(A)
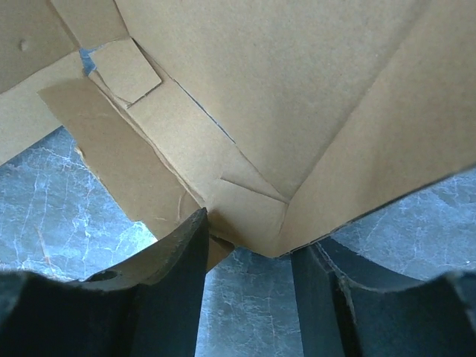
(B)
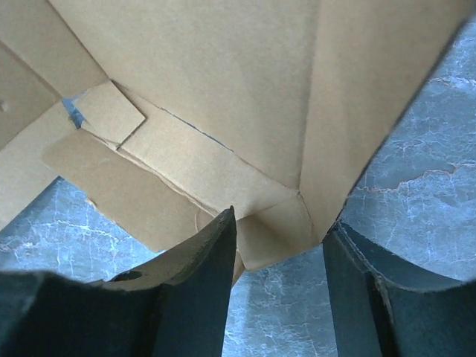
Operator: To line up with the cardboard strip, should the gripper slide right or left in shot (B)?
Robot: Left.
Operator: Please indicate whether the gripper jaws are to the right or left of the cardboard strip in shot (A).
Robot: Right.
